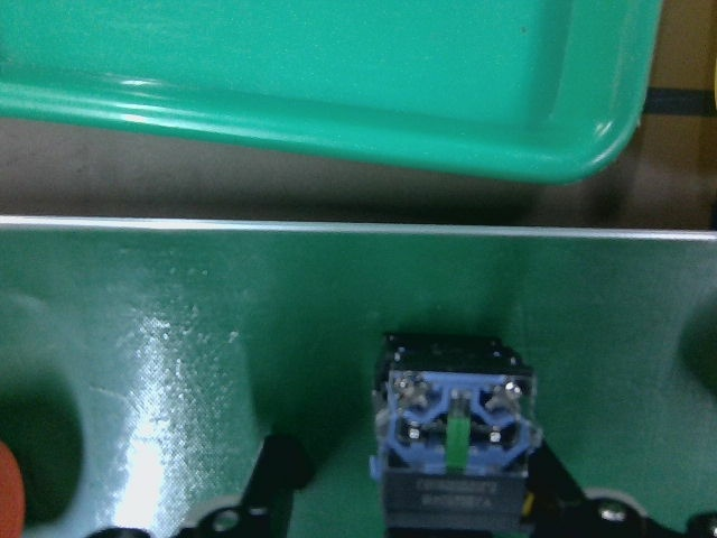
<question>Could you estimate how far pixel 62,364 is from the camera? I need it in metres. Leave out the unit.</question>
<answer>0.136</answer>
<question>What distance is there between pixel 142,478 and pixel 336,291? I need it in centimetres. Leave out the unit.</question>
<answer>7.3</answer>
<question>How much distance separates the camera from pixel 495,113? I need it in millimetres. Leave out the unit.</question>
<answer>196</answer>
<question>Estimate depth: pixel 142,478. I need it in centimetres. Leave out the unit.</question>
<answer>14.0</answer>
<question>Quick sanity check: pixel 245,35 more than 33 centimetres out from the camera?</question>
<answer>no</answer>
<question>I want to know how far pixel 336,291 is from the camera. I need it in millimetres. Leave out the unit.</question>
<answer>134</answer>
